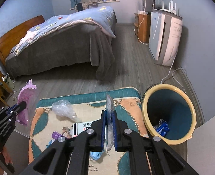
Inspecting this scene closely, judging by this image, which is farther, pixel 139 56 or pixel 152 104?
pixel 139 56

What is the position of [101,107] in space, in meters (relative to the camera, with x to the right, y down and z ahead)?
(-0.025, 0.075, 0.352)

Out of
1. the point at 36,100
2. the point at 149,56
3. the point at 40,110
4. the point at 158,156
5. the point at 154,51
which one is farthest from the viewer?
the point at 149,56

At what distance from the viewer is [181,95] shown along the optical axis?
1.040ft

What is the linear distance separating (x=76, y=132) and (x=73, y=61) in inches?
24.99

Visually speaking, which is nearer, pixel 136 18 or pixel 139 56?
pixel 139 56

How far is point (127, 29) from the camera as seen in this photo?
6.495 ft

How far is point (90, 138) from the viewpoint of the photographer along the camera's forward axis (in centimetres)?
7.0

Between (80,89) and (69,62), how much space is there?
27.2 centimetres

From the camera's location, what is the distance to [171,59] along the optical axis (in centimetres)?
78.9

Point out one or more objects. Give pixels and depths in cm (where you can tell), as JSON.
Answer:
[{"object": "mat", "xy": [125, 107], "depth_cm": 33.7}, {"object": "white appliance", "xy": [165, 37], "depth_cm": 63.9}, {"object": "blue mask", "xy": [95, 156], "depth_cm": 21.3}, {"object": "blister pack", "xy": [109, 104], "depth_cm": 12.1}, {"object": "purple tube", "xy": [57, 135], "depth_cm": 26.2}, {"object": "clear plastic bag", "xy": [64, 109]}]

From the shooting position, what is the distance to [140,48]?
116.9cm

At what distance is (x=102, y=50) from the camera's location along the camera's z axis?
0.653 metres

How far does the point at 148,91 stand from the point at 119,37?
151.0 centimetres

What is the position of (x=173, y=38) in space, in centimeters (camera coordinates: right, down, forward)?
(62.5, -48.0, 61.3)

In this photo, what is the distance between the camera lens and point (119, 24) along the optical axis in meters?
2.533

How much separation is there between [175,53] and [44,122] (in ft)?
3.939

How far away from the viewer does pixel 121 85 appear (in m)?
0.737
